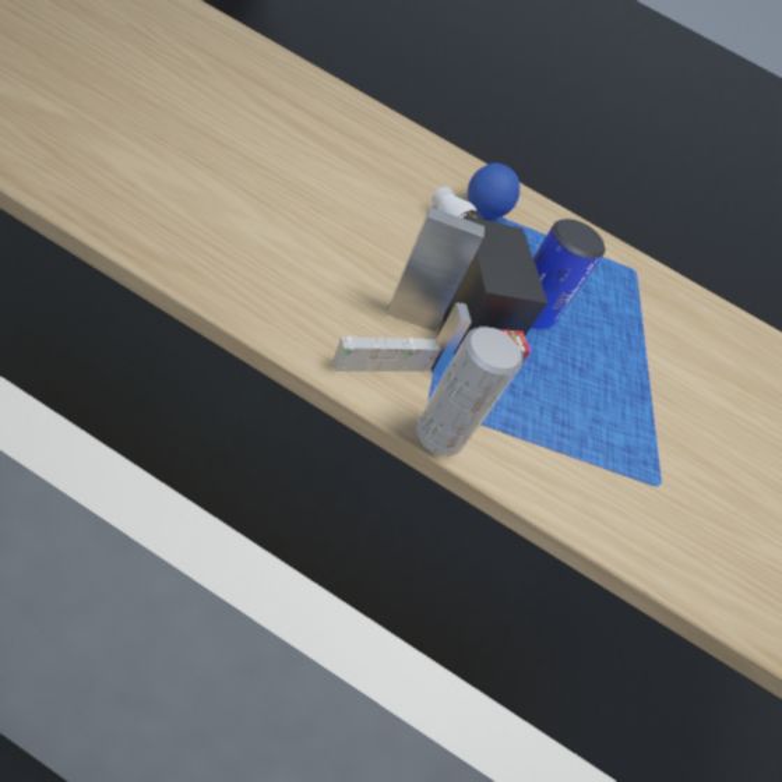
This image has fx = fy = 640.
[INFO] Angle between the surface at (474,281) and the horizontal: 90°
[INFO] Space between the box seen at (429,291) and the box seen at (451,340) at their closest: 4 centimetres
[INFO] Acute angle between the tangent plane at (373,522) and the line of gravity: 90°
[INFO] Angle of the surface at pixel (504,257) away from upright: 90°
